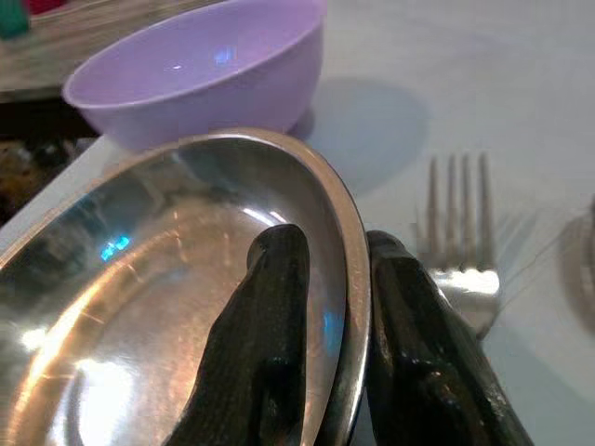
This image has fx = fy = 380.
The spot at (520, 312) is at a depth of 12 cm.
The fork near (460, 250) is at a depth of 14 cm.
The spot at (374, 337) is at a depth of 7 cm.
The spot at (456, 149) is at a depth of 18 cm.
